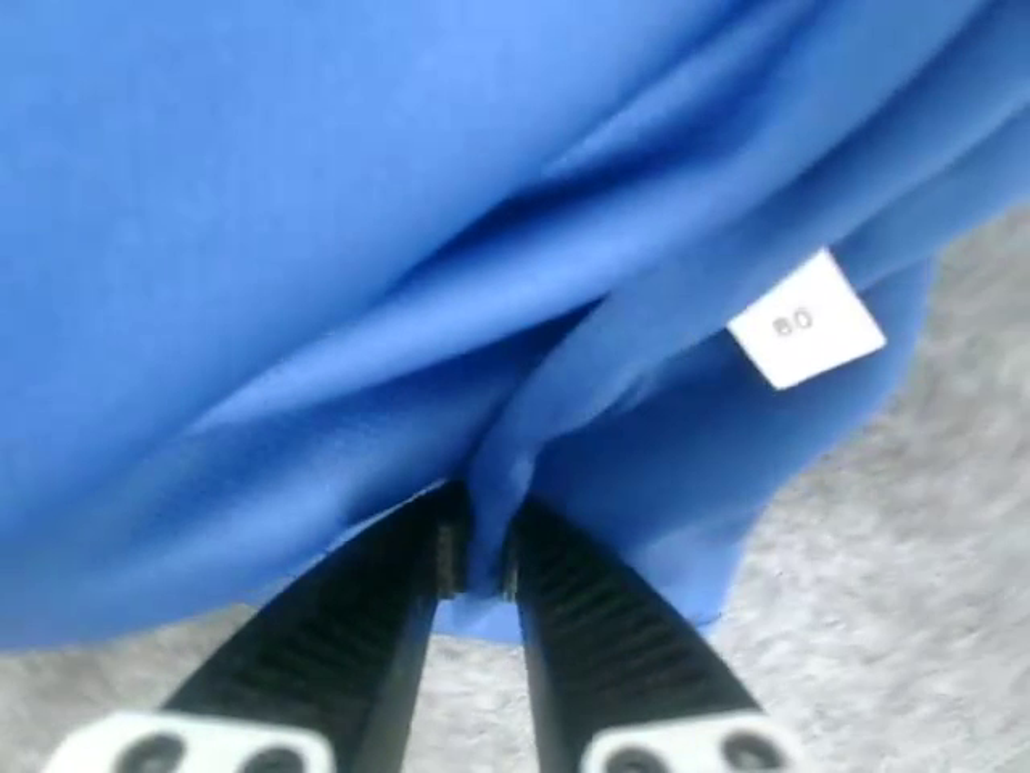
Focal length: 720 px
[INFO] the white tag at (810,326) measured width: 1.6 centimeters.
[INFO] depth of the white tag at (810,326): 10.3 centimeters.
